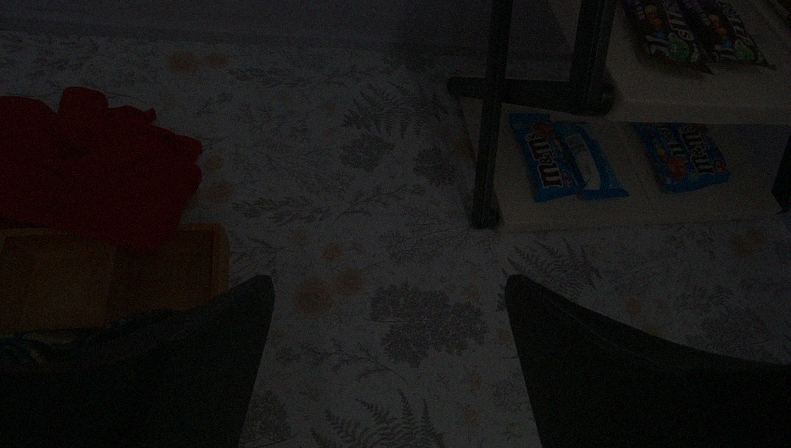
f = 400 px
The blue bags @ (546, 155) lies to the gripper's right.
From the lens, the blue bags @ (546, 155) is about 50.5 centimetres away.
